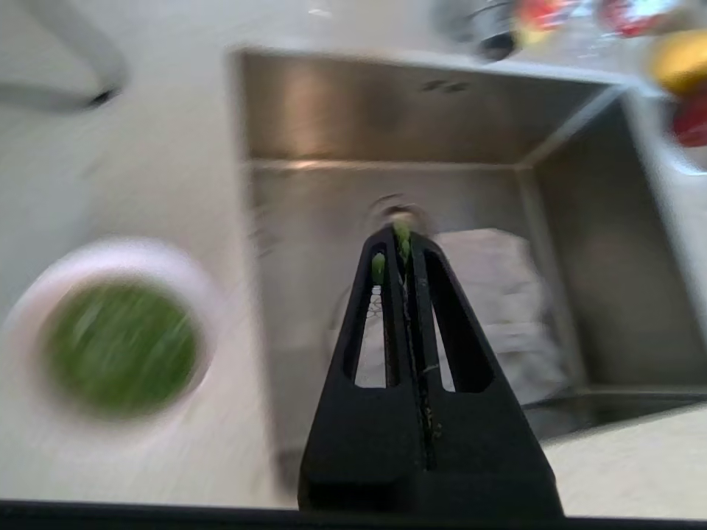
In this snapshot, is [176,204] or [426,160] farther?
[426,160]

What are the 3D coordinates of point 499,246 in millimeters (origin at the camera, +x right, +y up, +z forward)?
(218, 28, 699)

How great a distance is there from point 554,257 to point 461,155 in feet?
0.735

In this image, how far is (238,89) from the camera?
0.488 metres

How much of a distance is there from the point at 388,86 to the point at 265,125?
0.490ft

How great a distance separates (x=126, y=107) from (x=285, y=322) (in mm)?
299

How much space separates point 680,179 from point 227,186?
543 millimetres

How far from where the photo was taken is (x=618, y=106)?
614mm

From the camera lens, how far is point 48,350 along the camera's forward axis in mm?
296

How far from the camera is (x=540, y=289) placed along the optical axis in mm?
716

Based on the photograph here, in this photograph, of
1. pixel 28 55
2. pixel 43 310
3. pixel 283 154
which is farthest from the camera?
pixel 283 154

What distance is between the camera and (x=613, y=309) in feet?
2.166

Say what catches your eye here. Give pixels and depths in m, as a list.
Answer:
- bowl [113,332]: 0.312 m

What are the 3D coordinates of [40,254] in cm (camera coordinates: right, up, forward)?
(-22.8, 0.8, 34.2)

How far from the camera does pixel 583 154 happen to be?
68.8 centimetres

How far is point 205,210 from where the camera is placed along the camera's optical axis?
0.383 meters

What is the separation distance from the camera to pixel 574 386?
68.7 centimetres

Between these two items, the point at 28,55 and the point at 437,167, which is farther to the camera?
the point at 437,167
